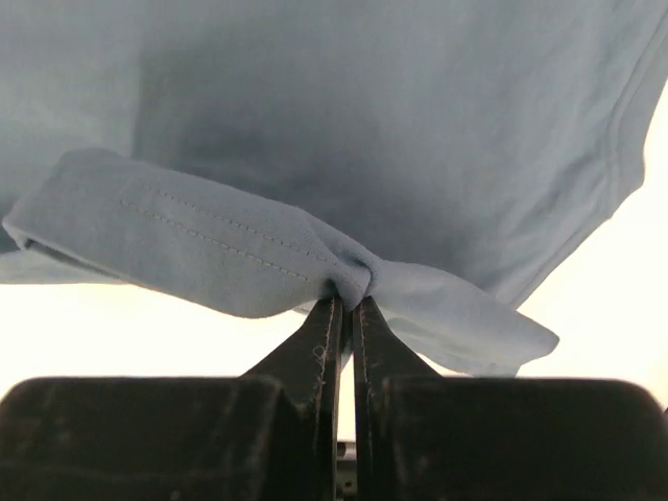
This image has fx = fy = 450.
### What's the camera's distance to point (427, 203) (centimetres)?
26.3cm

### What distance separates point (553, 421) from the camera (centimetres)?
3.2cm

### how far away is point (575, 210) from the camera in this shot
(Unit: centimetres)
28.1cm

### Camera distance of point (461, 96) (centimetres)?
23.7cm

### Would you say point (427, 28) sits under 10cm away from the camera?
no

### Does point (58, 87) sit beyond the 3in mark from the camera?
yes

